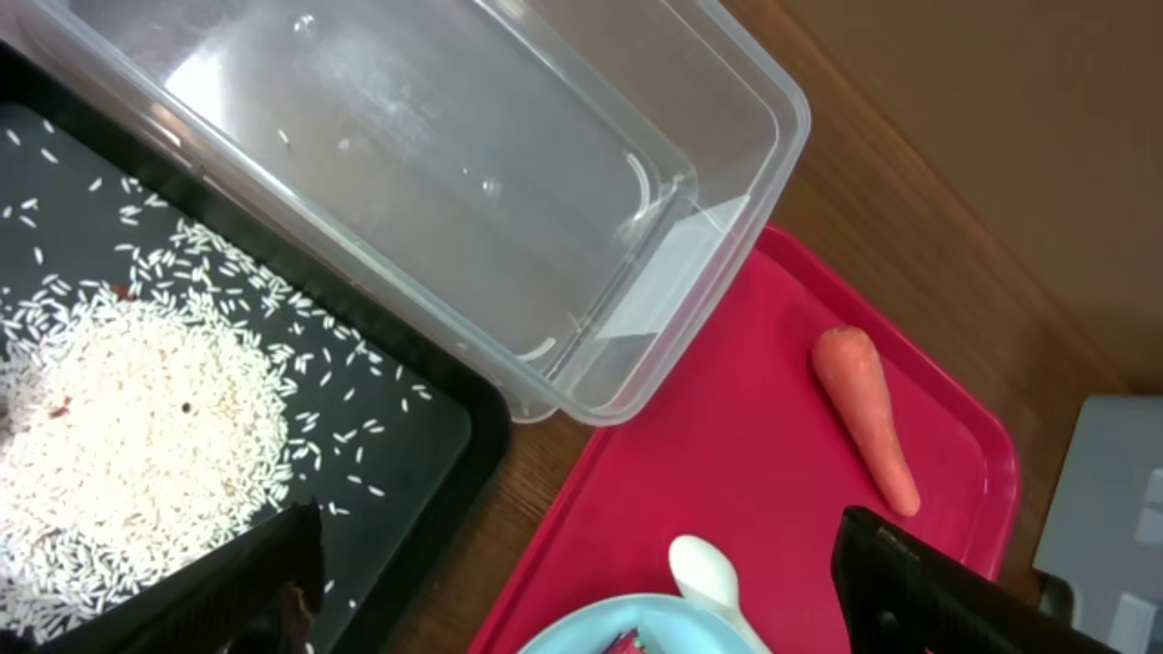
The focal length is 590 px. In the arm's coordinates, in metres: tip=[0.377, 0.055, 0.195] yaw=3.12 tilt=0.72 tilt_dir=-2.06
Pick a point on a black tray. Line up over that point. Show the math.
Black tray: pixel (433, 456)
Spot straight below the gripper: (424, 466)
Offset right in the image ≈ 0.004 m
Offset up in the image ≈ 0.004 m
Image right, in the arm's axes = (cos(yaw), sin(yaw)) = (cos(3.12), sin(3.12)) = (-1.000, 0.022)
Image up, in the arm's axes = (-sin(yaw), cos(yaw)) = (-0.022, -1.000)
Move = offset right × image right + offset up × image up = 0.004 × (-1.000, 0.022) + 0.004 × (-0.022, -1.000) = (-0.004, -0.004) m
New position = tip + move = (0.377, 0.055) + (-0.004, -0.004) = (0.373, 0.051) m
Distance to move = √((-0.004)² + (-0.004)²) = 0.006 m
Lined up before the move (within 0.02 m)? 0.006 < 0.02, so yes
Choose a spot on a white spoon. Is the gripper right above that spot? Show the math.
White spoon: pixel (700, 565)
Spot straight below the gripper: (424, 466)
Offset right in the image ≈ 0.148 m
Offset up in the image ≈ -0.056 m
Image right, in the arm's axes = (cos(yaw), sin(yaw)) = (cos(3.12), sin(3.12)) = (-1.000, 0.022)
Image up, in the arm's axes = (-sin(yaw), cos(yaw)) = (-0.022, -1.000)
Move = offset right × image right + offset up × image up = 0.148 × (-1.000, 0.022) + (-0.056) × (-0.022, -1.000) = (-0.147, 0.059) m
New position = tip + move = (0.377, 0.055) + (-0.147, 0.059) = (0.230, 0.114) m
Distance to move = √((-0.147)² + 0.059²) = 0.158 m
Lined up (within 0.02 m)? 0.158 ≥ 0.02, so no
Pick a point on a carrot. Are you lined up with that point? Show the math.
Carrot: pixel (845, 360)
Spot straight below the gripper: (424, 466)
Offset right in the image ≈ 0.236 m
Offset up in the image ≈ 0.059 m
Image right, in the arm's axes = (cos(yaw), sin(yaw)) = (cos(3.12), sin(3.12)) = (-1.000, 0.022)
Image up, in the arm's axes = (-sin(yaw), cos(yaw)) = (-0.022, -1.000)
Move = offset right × image right + offset up × image up = 0.236 × (-1.000, 0.022) + 0.059 × (-0.022, -1.000) = (-0.237, -0.054) m
New position = tip + move = (0.377, 0.055) + (-0.237, -0.054) = (0.140, 0.001) m
Distance to move = √((-0.237)² + (-0.054)²) = 0.243 m
Lined up (within 0.02 m)? 0.243 ≥ 0.02, so no
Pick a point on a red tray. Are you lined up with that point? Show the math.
Red tray: pixel (733, 469)
Spot straight below the gripper: (424, 466)
Offset right in the image ≈ 0.177 m
Offset up in the image ≈ -0.005 m
Image right, in the arm's axes = (cos(yaw), sin(yaw)) = (cos(3.12), sin(3.12)) = (-1.000, 0.022)
Image up, in the arm's axes = (-sin(yaw), cos(yaw)) = (-0.022, -1.000)
Move = offset right × image right + offset up × image up = 0.177 × (-1.000, 0.022) + (-0.005) × (-0.022, -1.000) = (-0.177, 0.009) m
New position = tip + move = (0.377, 0.055) + (-0.177, 0.009) = (0.200, 0.064) m
Distance to move = √((-0.177)² + 0.009²) = 0.177 m
Lined up (within 0.02 m)? 0.177 ≥ 0.02, so no
